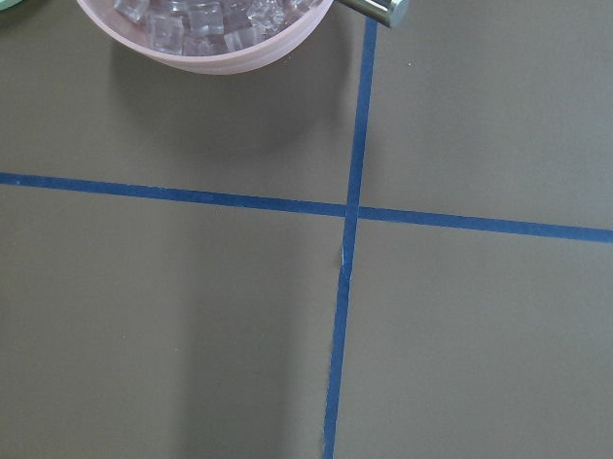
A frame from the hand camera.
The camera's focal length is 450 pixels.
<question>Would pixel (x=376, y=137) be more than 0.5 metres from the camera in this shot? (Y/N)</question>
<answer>N</answer>
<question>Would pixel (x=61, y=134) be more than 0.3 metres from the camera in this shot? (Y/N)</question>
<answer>Y</answer>
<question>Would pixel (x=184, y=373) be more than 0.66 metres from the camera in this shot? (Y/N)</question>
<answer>N</answer>
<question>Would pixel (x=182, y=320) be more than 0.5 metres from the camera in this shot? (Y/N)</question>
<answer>N</answer>
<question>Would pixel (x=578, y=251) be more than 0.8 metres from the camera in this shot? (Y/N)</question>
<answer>N</answer>
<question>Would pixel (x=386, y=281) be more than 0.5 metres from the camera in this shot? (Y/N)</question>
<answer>N</answer>
